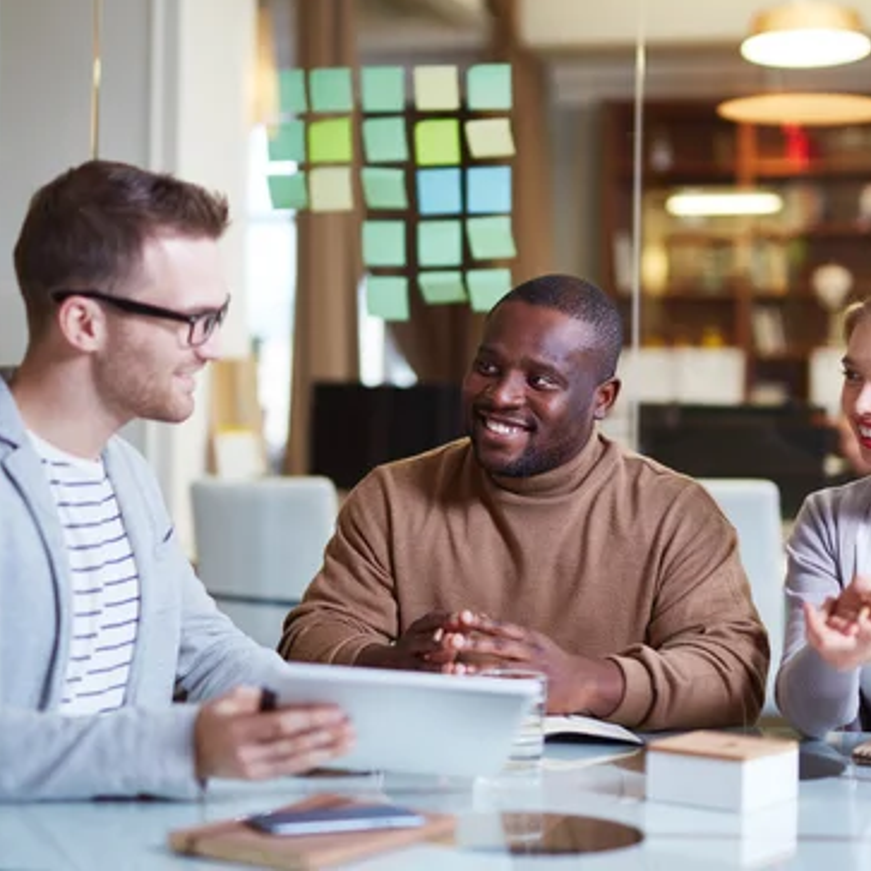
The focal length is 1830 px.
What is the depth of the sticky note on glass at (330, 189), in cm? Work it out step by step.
Endpoints: (330, 166), (330, 212)
True size ≈ 10.6 cm
Apparent size = 212 − 166 = 46 px
Distance = focal length × true size ÷ apparent size = 1830 × 10.6 ÷ 46 = 421.7 cm
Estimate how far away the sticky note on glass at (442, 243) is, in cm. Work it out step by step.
Endpoints: (439, 220), (439, 267)
True size ≈ 10.8 cm
Apparent size = 267 − 220 = 47 px
Distance = focal length × true size ÷ apparent size = 1830 × 10.8 ÷ 47 = 420.5 cm
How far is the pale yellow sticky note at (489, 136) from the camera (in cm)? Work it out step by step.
Endpoints: (465, 138), (513, 138)
True size ≈ 10.7 cm
Apparent size = 513 − 465 = 48 px
Distance = focal length × true size ÷ apparent size = 1830 × 10.7 ÷ 48 = 407.9 cm
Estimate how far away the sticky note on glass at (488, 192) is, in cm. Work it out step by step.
Endpoints: (488, 166), (488, 213)
True size ≈ 10.7 cm
Apparent size = 213 − 166 = 47 px
Distance = focal length × true size ÷ apparent size = 1830 × 10.7 ÷ 47 = 416.6 cm
